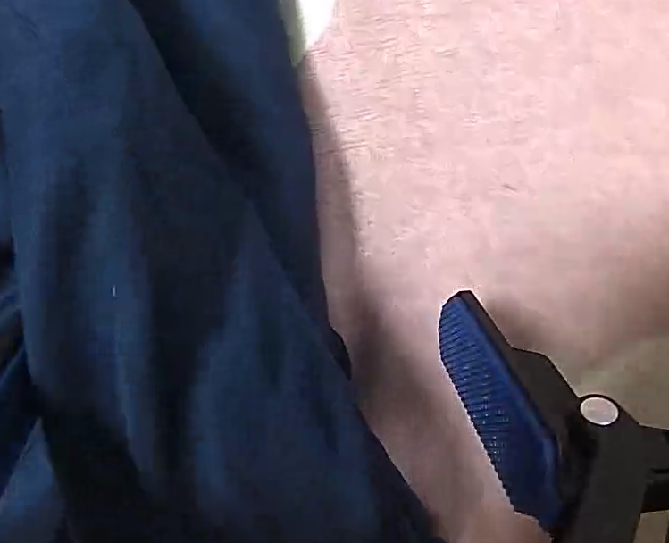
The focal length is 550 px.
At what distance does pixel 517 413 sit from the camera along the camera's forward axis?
87mm

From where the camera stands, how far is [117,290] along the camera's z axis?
110 millimetres

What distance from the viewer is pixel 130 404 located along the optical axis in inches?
4.31

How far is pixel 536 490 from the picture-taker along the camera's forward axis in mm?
79

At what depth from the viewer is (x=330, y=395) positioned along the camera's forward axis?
13.9cm

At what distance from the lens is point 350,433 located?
140mm

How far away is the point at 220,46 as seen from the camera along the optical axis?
154mm

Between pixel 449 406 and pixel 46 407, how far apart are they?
11.4 cm

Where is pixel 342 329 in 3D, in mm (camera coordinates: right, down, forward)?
(3, 19, 182)

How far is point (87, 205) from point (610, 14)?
14.5cm

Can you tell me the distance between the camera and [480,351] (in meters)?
0.103

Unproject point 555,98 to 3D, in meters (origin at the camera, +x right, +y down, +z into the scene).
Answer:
(0.063, -0.045, 0.140)

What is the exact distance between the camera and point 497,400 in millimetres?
96

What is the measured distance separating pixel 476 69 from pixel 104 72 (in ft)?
0.344

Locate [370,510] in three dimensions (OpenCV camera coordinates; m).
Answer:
(0.012, 0.064, 0.138)

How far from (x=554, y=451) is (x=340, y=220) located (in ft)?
0.379
